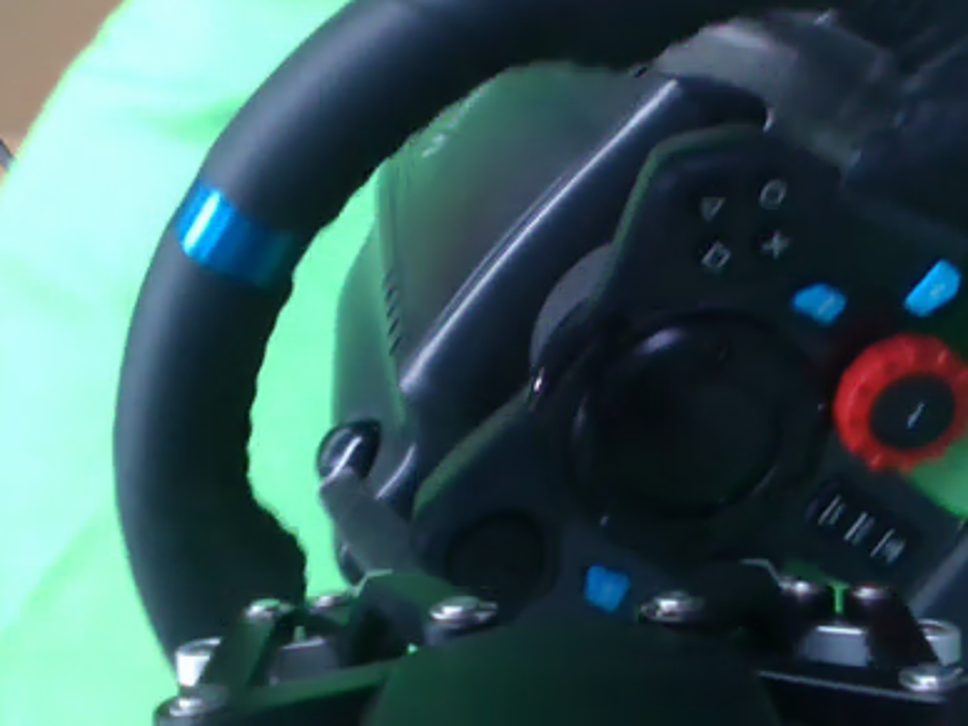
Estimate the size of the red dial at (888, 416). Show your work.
True span ≈ 3.6 cm
Endpoints: (852, 453), (953, 352)
Apparent span = sqrt((953 - 852)^2 + (453 - 352)^2) = 143 px
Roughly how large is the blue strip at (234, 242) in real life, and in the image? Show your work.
True span ≈ 2.5 cm
Endpoints: (179, 211), (287, 273)
Apparent span = sqrt((287 - 179)^2 + (273 - 211)^2) = 125 px
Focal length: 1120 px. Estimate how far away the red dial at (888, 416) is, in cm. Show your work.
Distance from the camera = focal length * true span / apparent span = 1120 * 3.6 / 143 = 28.2 cm
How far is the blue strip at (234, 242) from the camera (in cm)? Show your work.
Distance from the camera = focal length * true span / apparent span = 1120 * 2.5 / 125 = 22.4 cm
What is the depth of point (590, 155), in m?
0.33
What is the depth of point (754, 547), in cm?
30.6
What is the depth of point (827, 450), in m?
0.30
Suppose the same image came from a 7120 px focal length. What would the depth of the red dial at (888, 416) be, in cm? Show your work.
Distance from the camera = focal length * true span / apparent span = 7120 * 3.6 / 143 = 179.2 cm
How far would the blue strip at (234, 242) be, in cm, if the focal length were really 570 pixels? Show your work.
Distance from the camera = focal length * true span / apparent span = 570 * 2.5 / 125 = 11.4 cm
